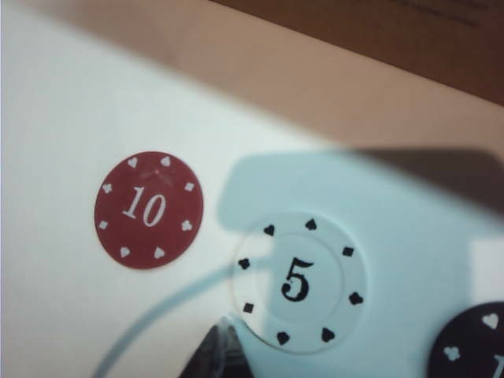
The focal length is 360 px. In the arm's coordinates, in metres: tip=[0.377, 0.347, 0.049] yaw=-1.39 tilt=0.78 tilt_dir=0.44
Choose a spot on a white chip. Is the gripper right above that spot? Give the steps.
White chip: at (299, 282)
Where the gripper would land: (236, 320)
Gap right in the image ≈ 0.019 m
Gap up in the image ≈ 0.012 m
Image right, in the arm's axes = (cos(yaw), sin(yaw)) = (cos(-1.39), sin(-1.39)) = (0.180, -0.984)
Image up, in the arm's axes = (-sin(yaw), cos(yaw)) = (0.984, 0.180)
Move = gap right · image right + gap up · image up = 0.019 · (0.180, -0.984) + 0.012 · (0.984, 0.180) = (0.015, -0.017) m
Target = tip + move = (0.377, 0.347) + (0.015, -0.017) = (0.392, 0.330) m
Length of the move = √(0.015² + (-0.017)²) = 0.023 m
Lined up (within 0.02 m)? 0.023 ≥ 0.02, so no
